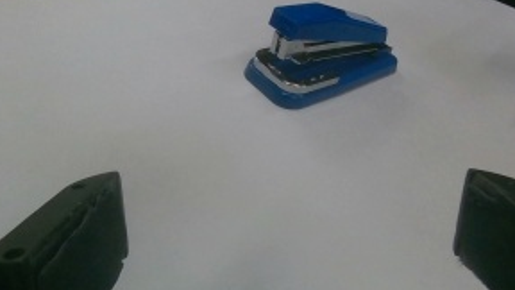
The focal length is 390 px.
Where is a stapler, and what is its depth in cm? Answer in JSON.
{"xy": [326, 54], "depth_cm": 28.1}
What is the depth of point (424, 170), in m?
0.246
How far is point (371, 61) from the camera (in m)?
0.315
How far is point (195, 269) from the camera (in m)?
0.172
